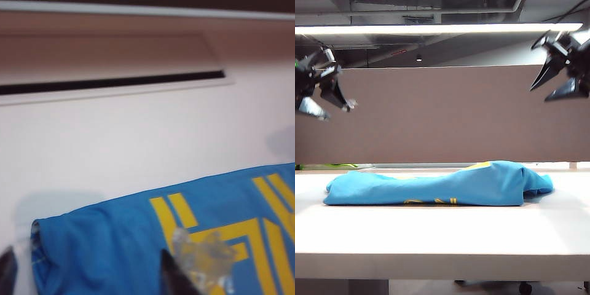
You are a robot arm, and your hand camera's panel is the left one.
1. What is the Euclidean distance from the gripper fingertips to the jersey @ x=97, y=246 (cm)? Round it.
16
